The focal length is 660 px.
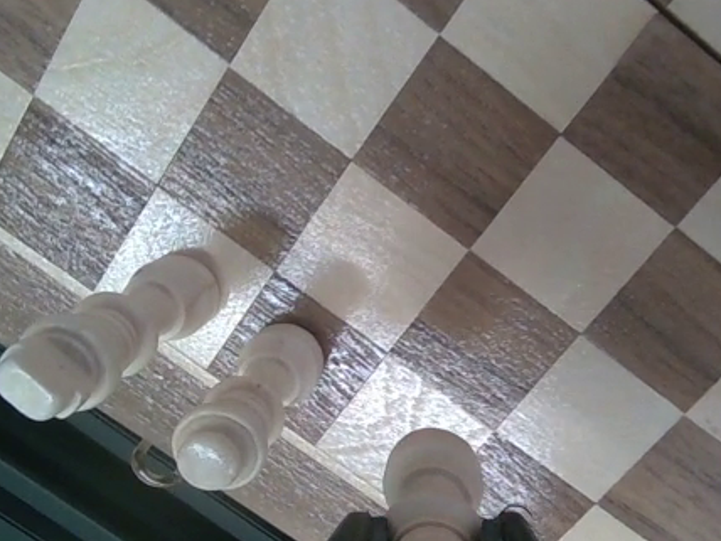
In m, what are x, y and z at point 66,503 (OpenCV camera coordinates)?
(-0.089, 0.071, 0.205)

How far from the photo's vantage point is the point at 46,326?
10.9cm

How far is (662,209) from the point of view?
13.0cm

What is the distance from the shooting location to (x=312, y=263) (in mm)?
146

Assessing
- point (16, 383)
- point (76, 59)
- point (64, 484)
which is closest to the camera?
point (16, 383)

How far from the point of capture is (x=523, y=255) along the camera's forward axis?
0.138 metres

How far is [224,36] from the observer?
0.138 m

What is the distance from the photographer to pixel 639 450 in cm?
14.3

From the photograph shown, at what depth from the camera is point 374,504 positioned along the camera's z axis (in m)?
0.158

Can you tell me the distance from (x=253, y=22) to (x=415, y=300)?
65 mm

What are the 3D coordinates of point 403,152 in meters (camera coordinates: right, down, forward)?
(0.009, -0.024, 0.137)

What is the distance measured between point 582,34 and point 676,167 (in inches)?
1.27

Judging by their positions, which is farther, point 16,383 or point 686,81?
point 686,81

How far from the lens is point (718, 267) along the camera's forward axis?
131 mm

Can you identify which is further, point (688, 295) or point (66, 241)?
point (66, 241)

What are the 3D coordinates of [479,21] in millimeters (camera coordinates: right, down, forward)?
(23, -48, 129)

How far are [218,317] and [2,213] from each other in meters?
0.052

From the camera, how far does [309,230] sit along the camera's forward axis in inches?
5.69

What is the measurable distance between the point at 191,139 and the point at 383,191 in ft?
0.137

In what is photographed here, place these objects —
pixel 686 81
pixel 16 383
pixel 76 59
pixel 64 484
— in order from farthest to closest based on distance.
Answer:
pixel 64 484
pixel 76 59
pixel 686 81
pixel 16 383

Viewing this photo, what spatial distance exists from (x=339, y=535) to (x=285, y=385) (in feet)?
0.188

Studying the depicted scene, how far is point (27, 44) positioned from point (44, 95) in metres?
0.010

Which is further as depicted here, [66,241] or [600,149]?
[66,241]
